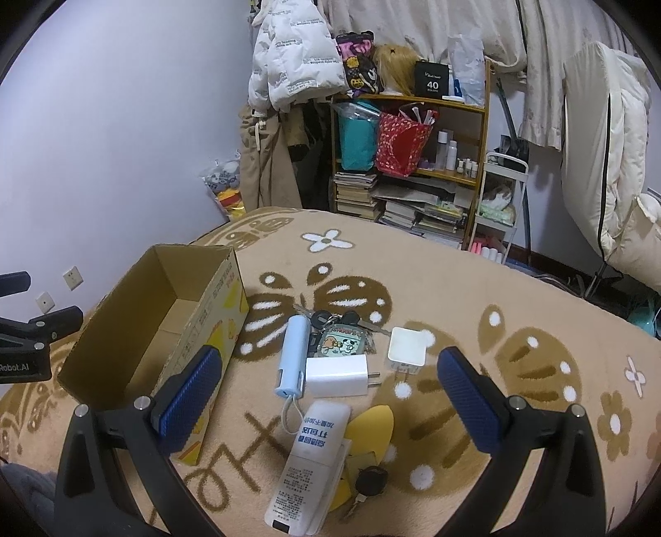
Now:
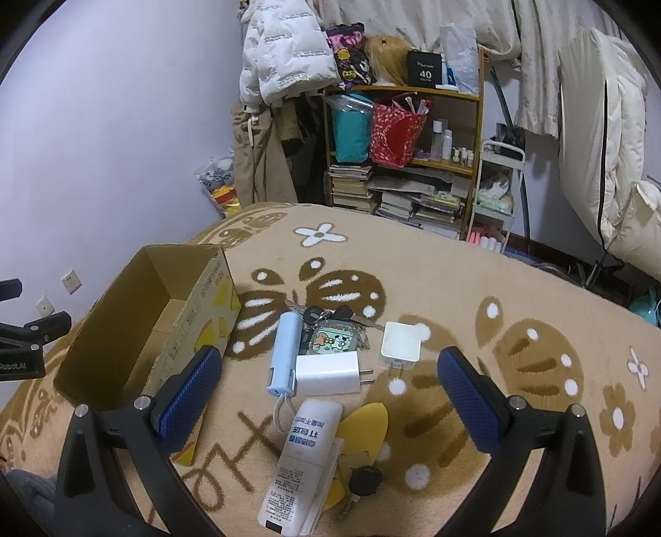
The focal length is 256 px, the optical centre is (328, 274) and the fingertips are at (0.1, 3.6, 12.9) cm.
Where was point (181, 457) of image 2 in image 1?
[186, 457]
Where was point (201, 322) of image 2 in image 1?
[212, 323]
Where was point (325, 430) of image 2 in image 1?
[334, 431]
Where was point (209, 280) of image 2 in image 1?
[221, 281]
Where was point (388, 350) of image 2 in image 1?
[395, 354]
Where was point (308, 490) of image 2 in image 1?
[316, 490]
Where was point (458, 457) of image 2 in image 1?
[461, 459]
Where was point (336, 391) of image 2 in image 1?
[344, 393]
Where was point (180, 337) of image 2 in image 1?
[192, 337]
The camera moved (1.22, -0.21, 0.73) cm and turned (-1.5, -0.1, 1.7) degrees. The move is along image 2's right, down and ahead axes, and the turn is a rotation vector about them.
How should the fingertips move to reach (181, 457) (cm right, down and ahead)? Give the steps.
Same point in image 1: (186, 457)
Lens distortion: too large to triangulate
Estimated depth ≈ 17.3 cm
Right of the camera ≈ -14.8 cm
Down from the camera ≈ 18.3 cm
From the fingertips = (right, down, depth) − fingertips = (-14.8, 18.3, 17.3) − (0.1, 3.6, 12.9) = (-14.9, 14.7, 4.4) cm
Between the fingers? no
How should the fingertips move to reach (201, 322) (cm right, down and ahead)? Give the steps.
Same point in image 1: (212, 323)
Lens distortion: too large to triangulate
Estimated depth ≈ 23.9 cm
Right of the camera ≈ -13.3 cm
Down from the camera ≈ 5.0 cm
From the fingertips = (right, down, depth) − fingertips = (-13.3, 5.0, 23.9) − (0.1, 3.6, 12.9) = (-13.4, 1.4, 11.0) cm
Between the fingers? no
